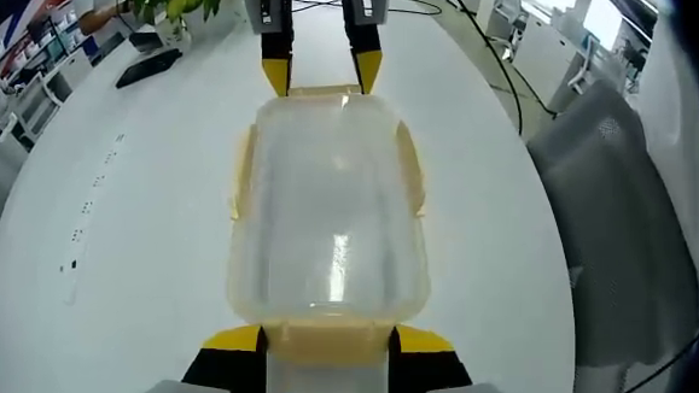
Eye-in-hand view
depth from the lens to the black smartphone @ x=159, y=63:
39 centimetres.
